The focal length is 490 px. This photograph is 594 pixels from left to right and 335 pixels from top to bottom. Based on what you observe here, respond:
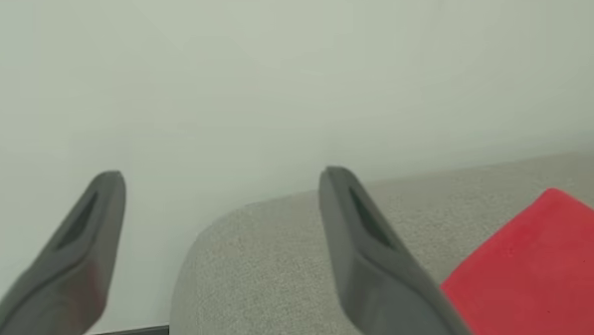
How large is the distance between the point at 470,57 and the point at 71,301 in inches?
20.39

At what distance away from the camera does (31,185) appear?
52.9cm

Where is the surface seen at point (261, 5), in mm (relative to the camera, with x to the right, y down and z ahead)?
(-33, -152, 465)

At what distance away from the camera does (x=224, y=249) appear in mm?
401

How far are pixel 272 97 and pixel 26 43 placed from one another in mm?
253

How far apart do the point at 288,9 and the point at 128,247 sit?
13.82 inches

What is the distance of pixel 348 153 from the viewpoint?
578 millimetres

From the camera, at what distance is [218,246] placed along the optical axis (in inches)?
16.13

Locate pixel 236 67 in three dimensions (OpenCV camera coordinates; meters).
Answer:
(-0.060, -0.101, 0.495)

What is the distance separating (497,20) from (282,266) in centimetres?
32.8

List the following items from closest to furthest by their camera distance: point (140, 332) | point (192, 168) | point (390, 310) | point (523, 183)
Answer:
point (390, 310) < point (523, 183) < point (192, 168) < point (140, 332)

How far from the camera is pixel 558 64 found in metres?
0.553

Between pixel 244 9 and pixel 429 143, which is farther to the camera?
pixel 429 143

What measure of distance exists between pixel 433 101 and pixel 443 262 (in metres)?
0.248

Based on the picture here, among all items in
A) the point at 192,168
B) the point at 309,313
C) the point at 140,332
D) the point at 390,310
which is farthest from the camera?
the point at 140,332

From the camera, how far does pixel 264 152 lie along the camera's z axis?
558mm

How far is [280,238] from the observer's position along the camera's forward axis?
0.395 metres

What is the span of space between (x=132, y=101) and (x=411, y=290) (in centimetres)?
46.4

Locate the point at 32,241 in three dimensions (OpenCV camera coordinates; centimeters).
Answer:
(-33.2, 9.5, 57.4)

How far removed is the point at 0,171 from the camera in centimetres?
51.2

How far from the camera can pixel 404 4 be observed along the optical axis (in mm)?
490

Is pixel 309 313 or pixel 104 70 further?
pixel 104 70
